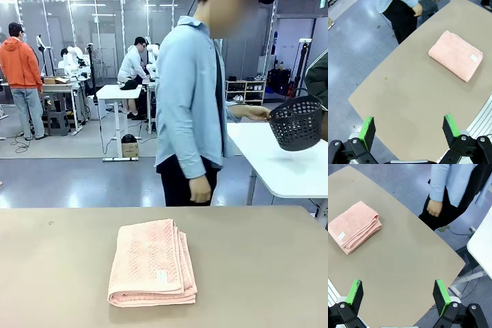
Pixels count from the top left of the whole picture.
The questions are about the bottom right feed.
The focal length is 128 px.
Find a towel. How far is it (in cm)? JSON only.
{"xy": [353, 225], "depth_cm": 63.4}
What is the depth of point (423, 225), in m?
0.723
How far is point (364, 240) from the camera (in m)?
0.667
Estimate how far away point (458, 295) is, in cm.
139.8
